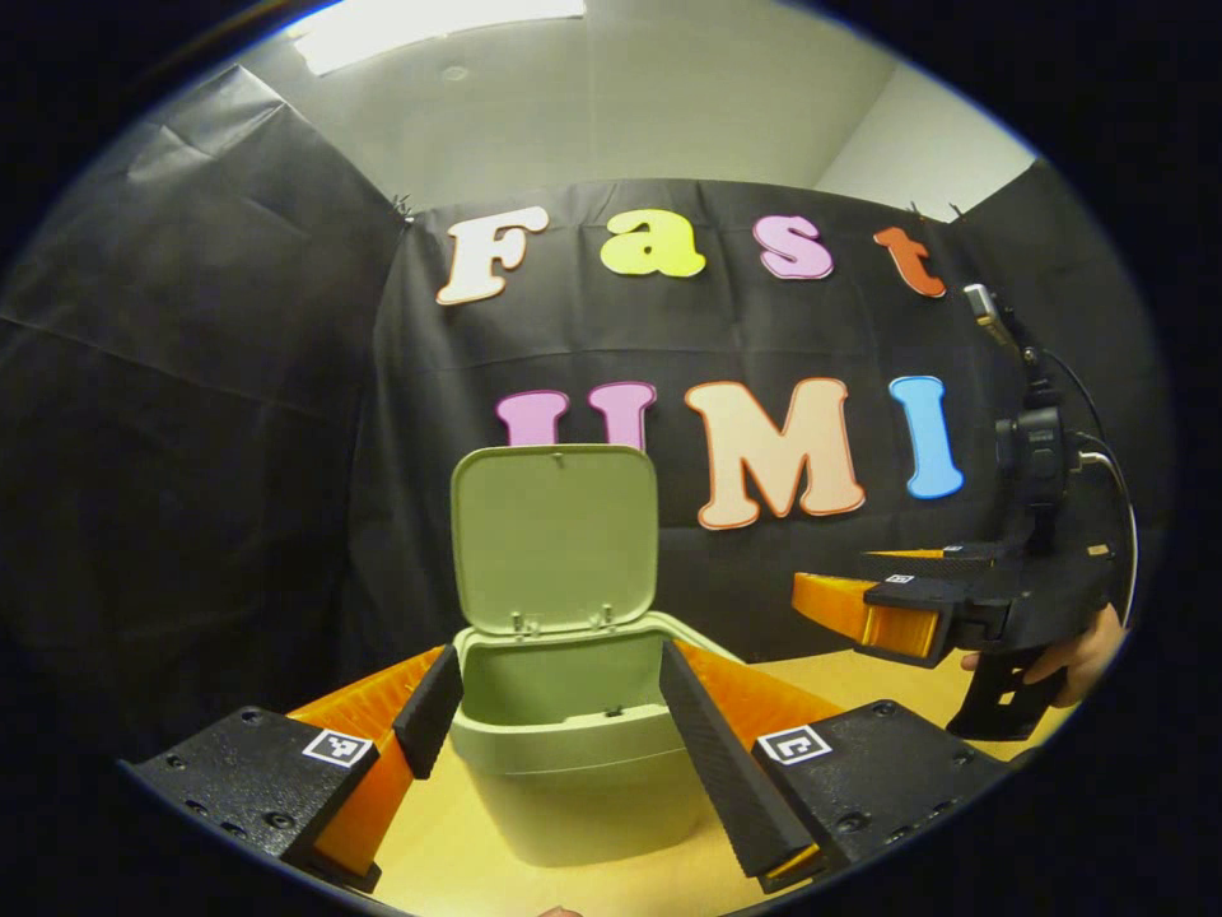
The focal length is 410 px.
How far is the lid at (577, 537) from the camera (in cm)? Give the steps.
Physical size ≈ 19.3 cm
Edge pixels: (453, 542), (657, 535)
Apparent size = √((657 - 453)² + (542 - 535)²) = 204 px
Distance = focal length · physical size / apparent size = 410 · 19.3 / 204 = 38.8 cm
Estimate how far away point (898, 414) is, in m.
0.637
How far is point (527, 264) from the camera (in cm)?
84.8
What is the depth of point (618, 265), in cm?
81.1
